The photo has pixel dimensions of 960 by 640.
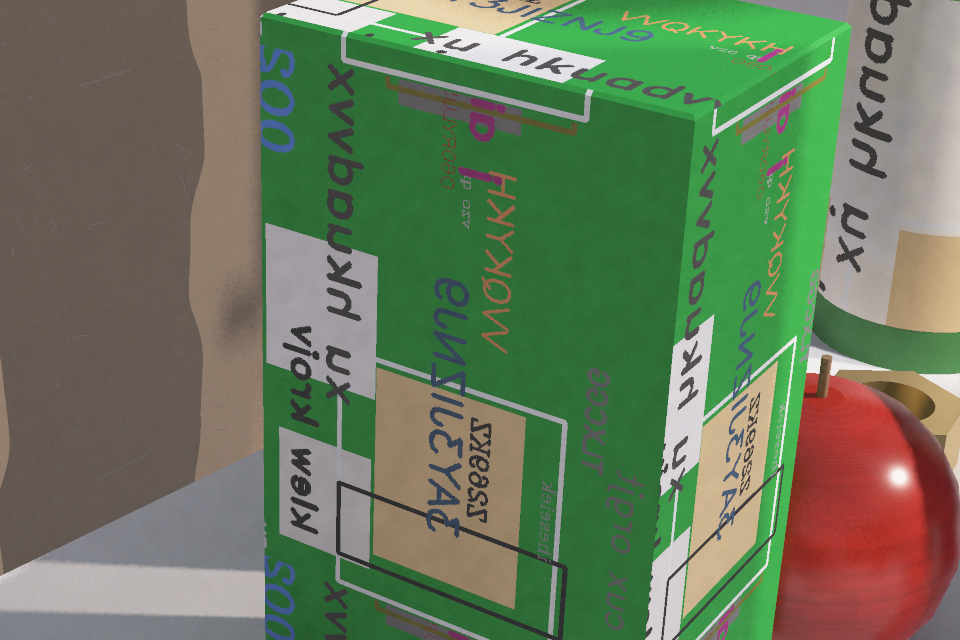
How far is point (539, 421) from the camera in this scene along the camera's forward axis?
347mm

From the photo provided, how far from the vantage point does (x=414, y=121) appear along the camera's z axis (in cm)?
33.8

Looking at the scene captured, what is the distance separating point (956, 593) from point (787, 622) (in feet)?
0.28

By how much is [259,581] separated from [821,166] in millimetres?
197

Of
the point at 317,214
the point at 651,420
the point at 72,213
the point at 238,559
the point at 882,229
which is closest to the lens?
the point at 651,420

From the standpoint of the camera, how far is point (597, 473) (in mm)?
344

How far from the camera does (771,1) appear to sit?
3.72m

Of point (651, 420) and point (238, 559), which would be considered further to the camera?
point (238, 559)

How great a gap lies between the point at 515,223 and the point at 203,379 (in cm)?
63.9

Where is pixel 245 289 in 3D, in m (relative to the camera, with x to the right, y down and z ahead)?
(-0.118, -0.015, 0.957)

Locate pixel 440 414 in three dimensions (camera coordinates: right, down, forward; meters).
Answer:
(-0.007, 0.018, 0.359)

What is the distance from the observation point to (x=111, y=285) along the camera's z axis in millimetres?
886

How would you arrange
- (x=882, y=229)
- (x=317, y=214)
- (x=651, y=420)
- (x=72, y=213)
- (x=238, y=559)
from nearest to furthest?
(x=651, y=420) → (x=317, y=214) → (x=238, y=559) → (x=882, y=229) → (x=72, y=213)

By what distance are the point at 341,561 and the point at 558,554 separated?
54mm

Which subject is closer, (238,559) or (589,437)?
(589,437)

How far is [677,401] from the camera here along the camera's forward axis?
0.33 meters

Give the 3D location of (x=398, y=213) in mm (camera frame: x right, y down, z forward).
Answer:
(-15, -19, 347)

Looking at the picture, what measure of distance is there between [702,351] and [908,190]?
0.875 ft

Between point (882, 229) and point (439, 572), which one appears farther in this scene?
point (882, 229)

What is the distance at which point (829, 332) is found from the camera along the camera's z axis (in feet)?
2.04

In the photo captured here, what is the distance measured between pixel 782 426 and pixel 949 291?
0.745ft

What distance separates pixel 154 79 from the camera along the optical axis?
2.841 ft

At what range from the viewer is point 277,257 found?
36.7cm
